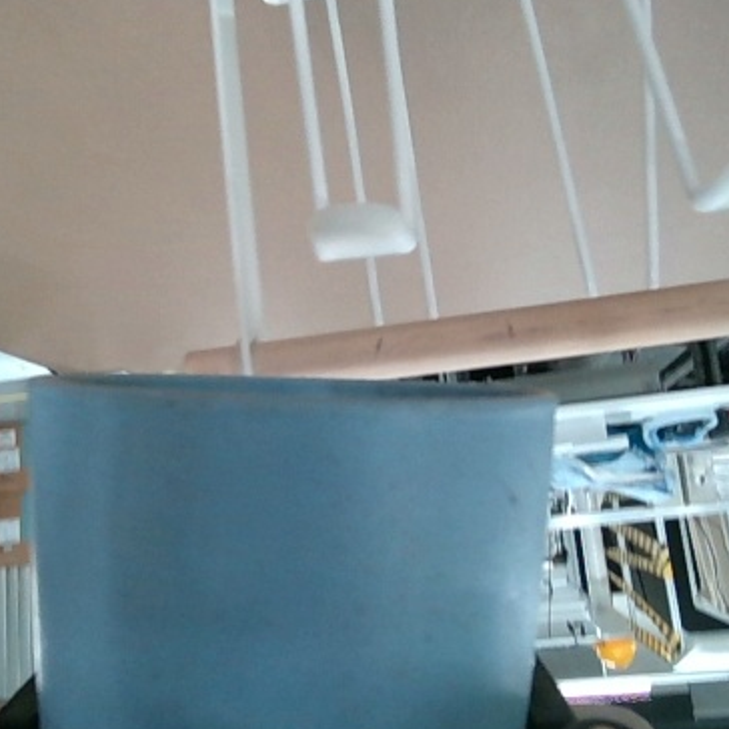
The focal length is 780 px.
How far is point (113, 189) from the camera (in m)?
0.465
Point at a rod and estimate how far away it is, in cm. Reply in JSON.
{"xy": [665, 315], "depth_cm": 18.3}
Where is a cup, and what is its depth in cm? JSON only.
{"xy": [285, 611], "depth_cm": 8.4}
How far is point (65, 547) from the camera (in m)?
0.093
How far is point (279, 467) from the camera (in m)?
0.082
